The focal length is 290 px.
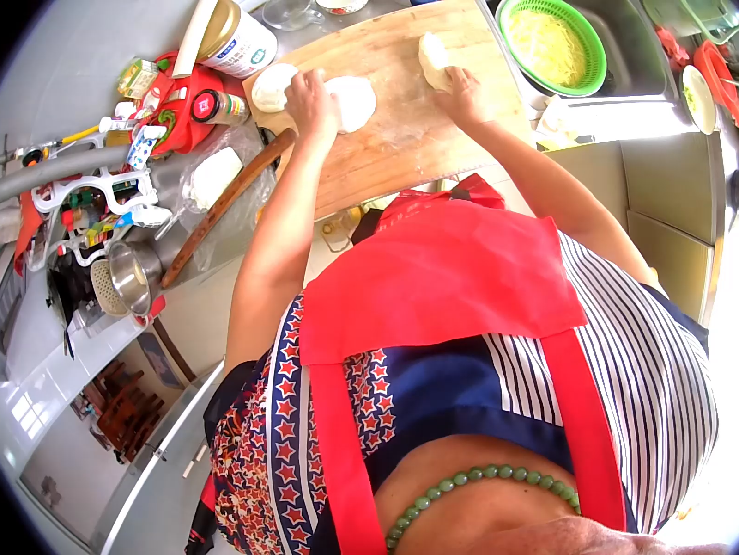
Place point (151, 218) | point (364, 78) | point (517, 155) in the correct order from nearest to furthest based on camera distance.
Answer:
point (517, 155) → point (364, 78) → point (151, 218)

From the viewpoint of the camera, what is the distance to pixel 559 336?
0.451 ft

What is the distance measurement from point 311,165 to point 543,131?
433 millimetres

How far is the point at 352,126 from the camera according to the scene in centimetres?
45.3

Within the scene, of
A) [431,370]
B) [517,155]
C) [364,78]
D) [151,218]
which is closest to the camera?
[431,370]

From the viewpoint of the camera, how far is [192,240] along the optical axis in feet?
1.966

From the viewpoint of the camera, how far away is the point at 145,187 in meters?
0.576

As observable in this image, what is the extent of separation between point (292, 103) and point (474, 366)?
0.438 m

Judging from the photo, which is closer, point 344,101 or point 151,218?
point 344,101

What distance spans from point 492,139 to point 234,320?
1.331ft

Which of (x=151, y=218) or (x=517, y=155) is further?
(x=151, y=218)

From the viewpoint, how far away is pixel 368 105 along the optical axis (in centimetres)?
42.9

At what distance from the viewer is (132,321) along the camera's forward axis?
1808mm

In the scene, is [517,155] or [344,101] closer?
[517,155]

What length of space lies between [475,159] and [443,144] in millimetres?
65

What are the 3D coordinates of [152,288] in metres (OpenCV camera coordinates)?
(-0.621, 0.033, 0.637)

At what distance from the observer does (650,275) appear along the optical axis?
0.172 metres

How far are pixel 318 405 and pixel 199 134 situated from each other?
59.1 cm

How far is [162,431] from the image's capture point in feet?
4.369

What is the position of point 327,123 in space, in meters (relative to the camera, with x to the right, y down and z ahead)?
(-0.064, -0.223, 0.369)

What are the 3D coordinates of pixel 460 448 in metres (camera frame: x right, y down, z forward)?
(0.046, 0.091, 0.125)

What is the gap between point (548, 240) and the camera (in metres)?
0.197

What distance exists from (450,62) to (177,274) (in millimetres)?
818
